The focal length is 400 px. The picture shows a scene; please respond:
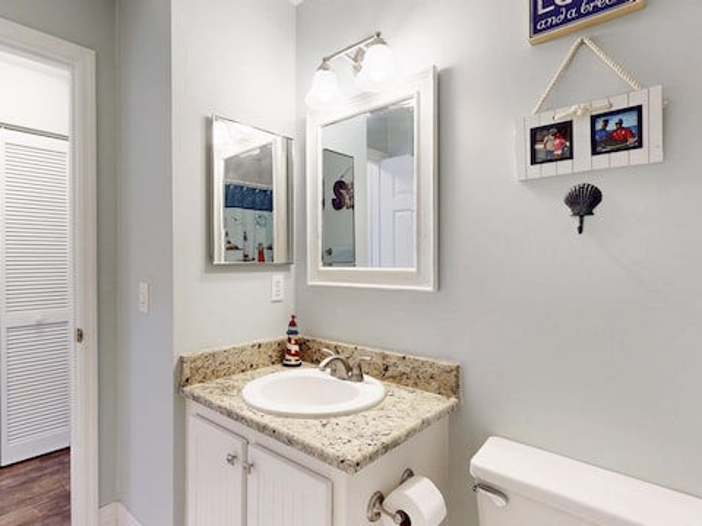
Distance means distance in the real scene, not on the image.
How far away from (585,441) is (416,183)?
0.93 meters

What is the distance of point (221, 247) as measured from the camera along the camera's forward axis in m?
1.56

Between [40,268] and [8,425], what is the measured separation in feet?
3.13

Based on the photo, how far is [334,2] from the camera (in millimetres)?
1699

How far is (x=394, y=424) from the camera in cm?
115

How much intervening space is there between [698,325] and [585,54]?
758 mm

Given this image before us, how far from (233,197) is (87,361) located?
38.7 inches

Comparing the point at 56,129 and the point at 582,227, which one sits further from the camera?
the point at 56,129

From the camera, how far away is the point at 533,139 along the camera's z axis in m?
1.21

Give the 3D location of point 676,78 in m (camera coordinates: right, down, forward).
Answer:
(0.79, -0.45, 1.03)

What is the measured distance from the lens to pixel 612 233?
111 centimetres

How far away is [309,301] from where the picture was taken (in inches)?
71.4

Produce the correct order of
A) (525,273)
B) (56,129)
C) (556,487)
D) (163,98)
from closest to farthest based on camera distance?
(556,487) → (525,273) → (163,98) → (56,129)

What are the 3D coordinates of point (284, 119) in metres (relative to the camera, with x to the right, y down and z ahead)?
(-0.31, -0.65, 1.80)

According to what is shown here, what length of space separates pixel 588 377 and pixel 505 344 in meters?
0.23

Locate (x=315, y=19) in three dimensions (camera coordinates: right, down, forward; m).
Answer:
(-0.17, -1.08, 1.77)

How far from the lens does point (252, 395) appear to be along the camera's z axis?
1.29 metres

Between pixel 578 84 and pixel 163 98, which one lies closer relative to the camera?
pixel 578 84

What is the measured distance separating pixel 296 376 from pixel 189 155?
3.10 feet

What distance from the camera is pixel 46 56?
157 cm

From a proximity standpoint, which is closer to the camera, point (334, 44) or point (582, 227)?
point (582, 227)

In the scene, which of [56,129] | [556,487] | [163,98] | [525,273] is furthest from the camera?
[56,129]

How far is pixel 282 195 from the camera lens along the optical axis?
69.8 inches
